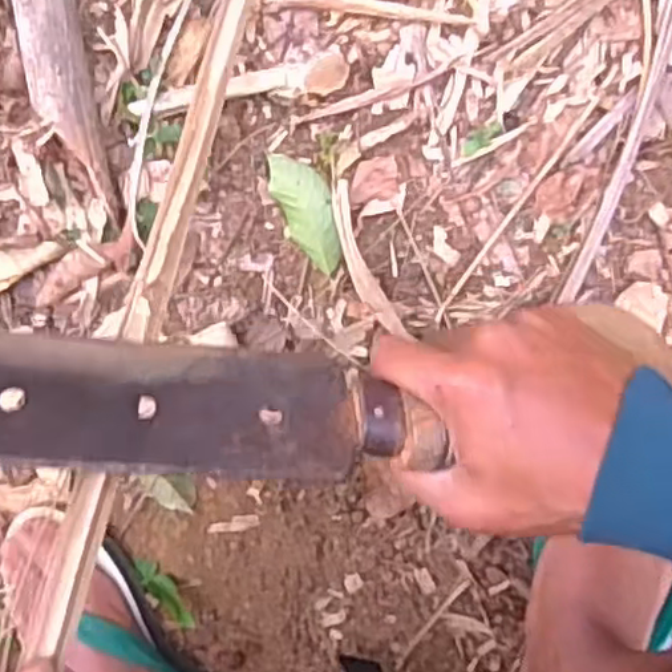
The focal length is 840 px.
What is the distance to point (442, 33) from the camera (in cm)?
52.4

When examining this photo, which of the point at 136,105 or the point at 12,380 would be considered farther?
the point at 136,105

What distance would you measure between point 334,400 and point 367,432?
23 mm

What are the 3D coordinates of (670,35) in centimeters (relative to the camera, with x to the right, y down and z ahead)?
(20.3, -18.4, 51.2)

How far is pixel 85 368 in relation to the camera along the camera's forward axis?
0.356 m

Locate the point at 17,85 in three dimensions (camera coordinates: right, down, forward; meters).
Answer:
(-0.208, -0.164, 0.525)

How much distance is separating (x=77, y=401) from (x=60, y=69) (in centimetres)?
26.4

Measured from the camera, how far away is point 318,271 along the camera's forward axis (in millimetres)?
561

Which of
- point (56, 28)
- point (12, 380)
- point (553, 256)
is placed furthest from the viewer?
point (553, 256)

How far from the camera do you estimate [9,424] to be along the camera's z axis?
33.0 cm

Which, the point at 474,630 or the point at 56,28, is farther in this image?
the point at 474,630

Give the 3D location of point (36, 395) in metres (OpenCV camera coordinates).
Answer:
(-0.123, 0.024, 0.344)

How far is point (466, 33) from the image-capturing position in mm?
520

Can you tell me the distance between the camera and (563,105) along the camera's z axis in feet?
1.742

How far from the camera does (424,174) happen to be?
1.769 feet

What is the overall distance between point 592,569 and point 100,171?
385mm

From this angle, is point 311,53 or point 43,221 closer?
point 311,53

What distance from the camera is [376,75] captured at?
1.729 feet

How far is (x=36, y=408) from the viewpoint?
338 mm

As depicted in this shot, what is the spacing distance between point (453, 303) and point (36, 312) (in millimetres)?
284

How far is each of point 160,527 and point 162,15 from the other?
13.46 inches

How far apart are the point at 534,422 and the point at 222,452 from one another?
12.2 cm

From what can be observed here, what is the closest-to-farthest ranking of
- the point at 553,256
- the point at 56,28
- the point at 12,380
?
the point at 12,380
the point at 56,28
the point at 553,256
